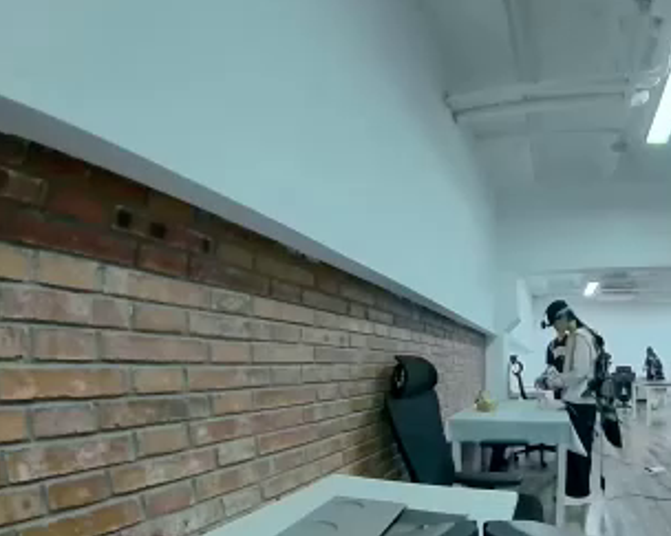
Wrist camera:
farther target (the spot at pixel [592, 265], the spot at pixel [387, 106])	the spot at pixel [592, 265]
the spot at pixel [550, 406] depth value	187 cm
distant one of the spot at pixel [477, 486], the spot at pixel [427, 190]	the spot at pixel [427, 190]
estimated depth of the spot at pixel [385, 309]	141 cm
